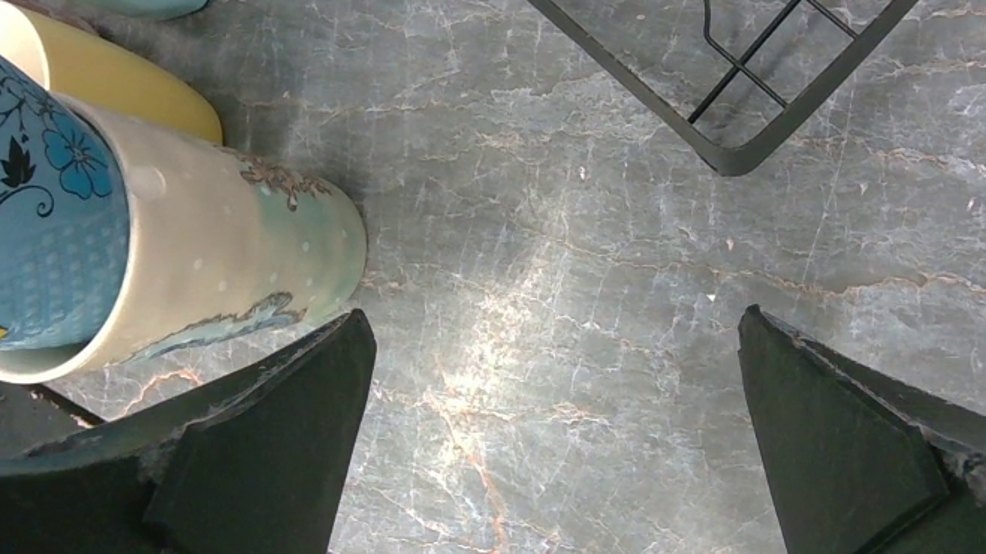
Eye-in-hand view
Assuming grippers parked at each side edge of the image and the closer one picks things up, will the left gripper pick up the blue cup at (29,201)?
yes
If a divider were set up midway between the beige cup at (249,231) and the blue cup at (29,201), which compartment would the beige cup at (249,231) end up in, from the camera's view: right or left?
right
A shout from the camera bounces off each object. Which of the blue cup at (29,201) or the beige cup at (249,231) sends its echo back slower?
the beige cup
